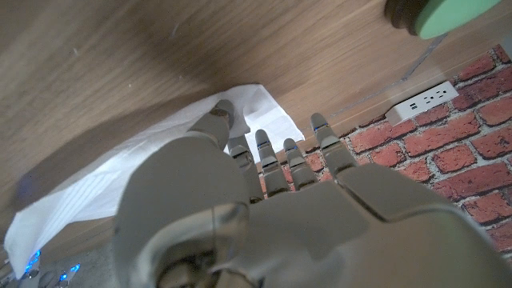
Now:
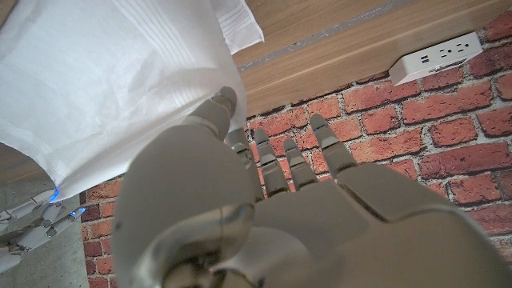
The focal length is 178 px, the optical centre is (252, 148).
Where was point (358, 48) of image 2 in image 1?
[358, 112]
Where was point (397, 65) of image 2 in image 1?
[391, 111]
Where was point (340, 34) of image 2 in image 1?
[344, 111]
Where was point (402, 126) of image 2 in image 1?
[408, 158]
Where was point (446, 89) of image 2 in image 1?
[437, 122]
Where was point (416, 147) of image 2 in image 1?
[425, 176]
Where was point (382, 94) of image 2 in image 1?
[384, 133]
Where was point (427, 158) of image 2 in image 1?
[437, 184]
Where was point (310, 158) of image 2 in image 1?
hidden
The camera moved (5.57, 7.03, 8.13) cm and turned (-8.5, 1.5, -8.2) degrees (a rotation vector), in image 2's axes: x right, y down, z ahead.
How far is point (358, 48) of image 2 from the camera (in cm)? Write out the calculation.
Match in image 1: (358, 112)
Lens distortion: small, but non-square pixels can throw off triangulation
Estimated depth ≈ 33.9 cm
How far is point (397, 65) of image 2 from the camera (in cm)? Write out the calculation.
Match in image 1: (391, 111)
Lens distortion: small, but non-square pixels can throw off triangulation
Estimated depth ≈ 44.0 cm
